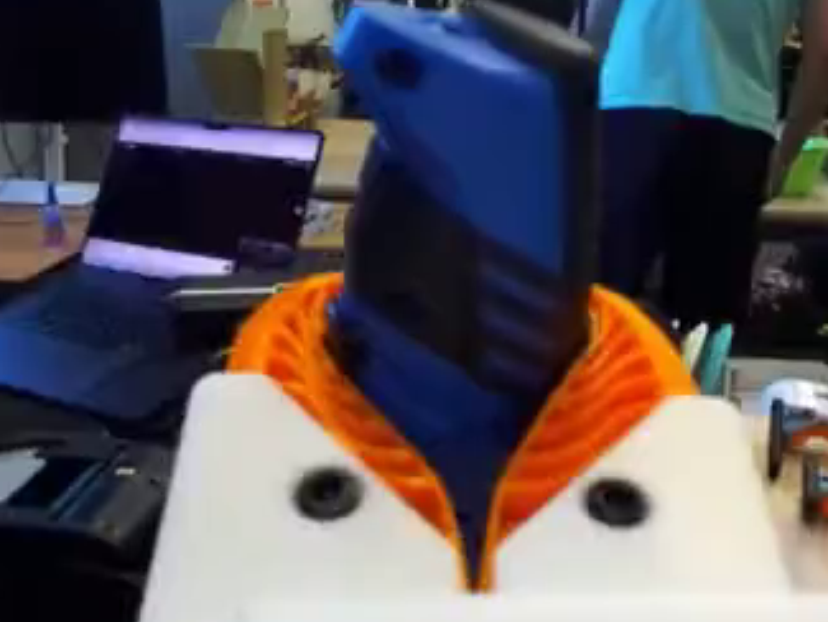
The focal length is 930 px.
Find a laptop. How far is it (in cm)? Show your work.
Location: (205, 184)
Endpoints: (32, 396), (268, 128)
Apparent span = sqrt((268 - 32)**2 + (396 - 128)**2) = 357 px
Physical span ~ 37.9 cm
Depth = focal length * physical span / apparent span = 930 * 37.9 / 357 = 98.7 cm
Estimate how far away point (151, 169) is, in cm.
110.5
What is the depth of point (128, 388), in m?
0.861
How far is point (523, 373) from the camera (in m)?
0.164
